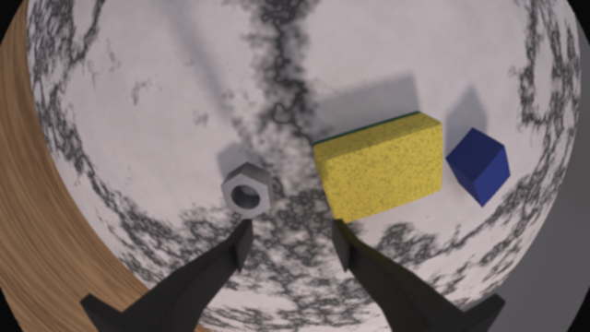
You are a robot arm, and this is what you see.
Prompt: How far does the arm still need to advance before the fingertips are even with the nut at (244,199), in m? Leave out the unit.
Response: 0.055

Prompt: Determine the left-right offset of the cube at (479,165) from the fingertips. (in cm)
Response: right by 15.1

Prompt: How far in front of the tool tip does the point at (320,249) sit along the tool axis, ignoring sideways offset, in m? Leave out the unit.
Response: 0.087

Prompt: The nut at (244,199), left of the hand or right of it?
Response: left

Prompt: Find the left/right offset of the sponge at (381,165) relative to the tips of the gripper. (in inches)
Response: right by 2.3

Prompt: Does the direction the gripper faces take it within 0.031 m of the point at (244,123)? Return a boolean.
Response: false

